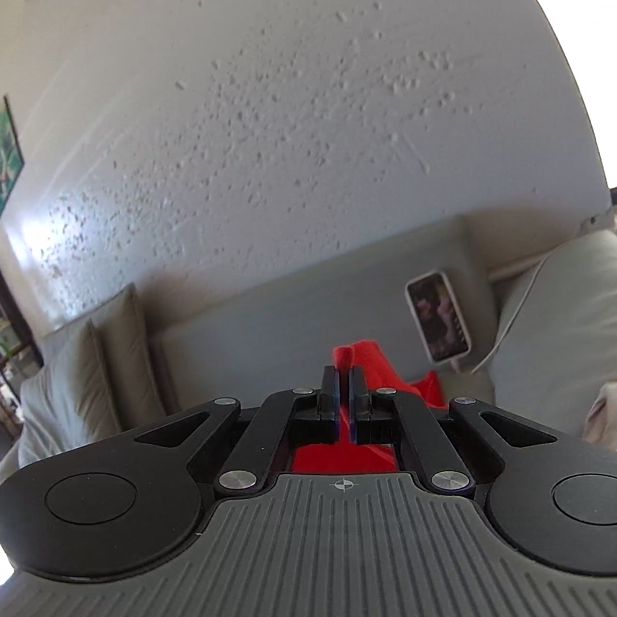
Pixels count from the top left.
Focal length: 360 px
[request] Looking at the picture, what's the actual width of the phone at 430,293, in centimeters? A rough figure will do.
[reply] 8
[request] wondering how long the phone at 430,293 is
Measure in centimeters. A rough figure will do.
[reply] 16
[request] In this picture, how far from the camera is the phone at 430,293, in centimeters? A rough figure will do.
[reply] 64
